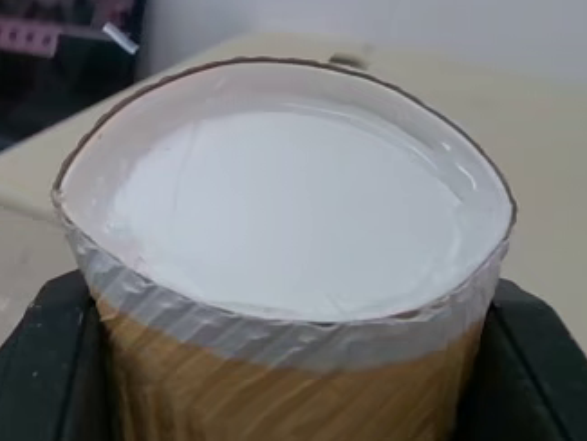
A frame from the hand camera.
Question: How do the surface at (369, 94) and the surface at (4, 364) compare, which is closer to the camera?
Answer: The surface at (4, 364), I think.

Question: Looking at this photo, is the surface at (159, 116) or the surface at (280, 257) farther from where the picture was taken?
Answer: Looks like the surface at (159, 116).

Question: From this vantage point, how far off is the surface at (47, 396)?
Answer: Around 6.4 centimeters.

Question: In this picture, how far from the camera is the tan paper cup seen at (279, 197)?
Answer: That's 8.2 centimeters.

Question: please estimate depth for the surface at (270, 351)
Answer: Roughly 6.5 centimeters from the viewpoint.

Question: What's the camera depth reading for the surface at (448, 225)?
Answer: Roughly 8.0 centimeters.

